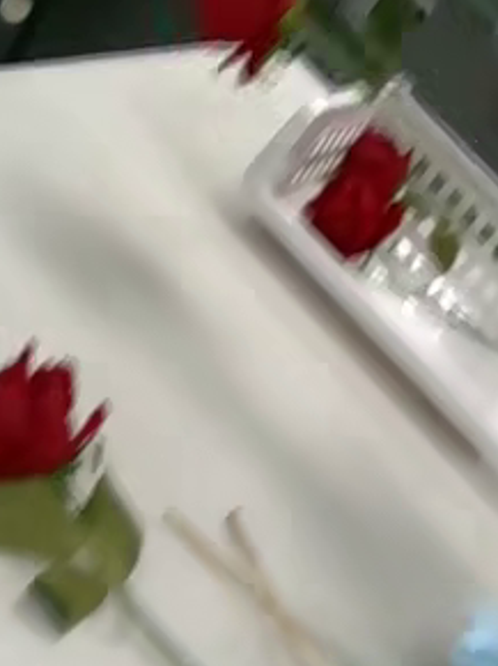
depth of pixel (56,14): 245 cm
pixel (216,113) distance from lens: 92 cm
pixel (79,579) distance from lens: 44 cm
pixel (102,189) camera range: 71 cm
